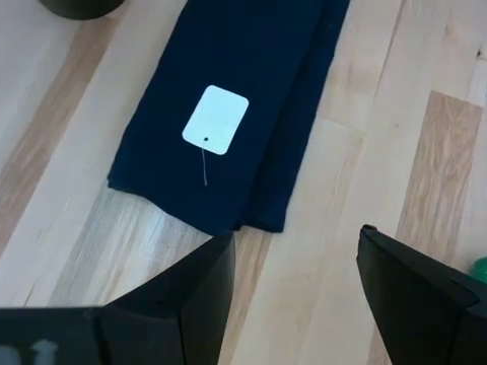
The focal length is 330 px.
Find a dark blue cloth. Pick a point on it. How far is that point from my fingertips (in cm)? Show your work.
Where the fingertips would meet: at (294, 243), depth ≈ 11.0 cm
Dark blue cloth: at (251, 46), depth ≈ 26.2 cm
Ahead = object depth - fingertip depth = 26.2 - 11.0 = 15.2 cm
Right of the fingertips ≈ -2.0 cm
Down from the fingertips ≈ -13.1 cm
Total distance = √(ahead² + right² + down²) = √(15.2² + (-2.0)² + (-13.1)²) = 20.2 cm
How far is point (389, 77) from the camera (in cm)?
27.4
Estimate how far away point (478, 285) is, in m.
0.066
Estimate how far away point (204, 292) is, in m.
0.071
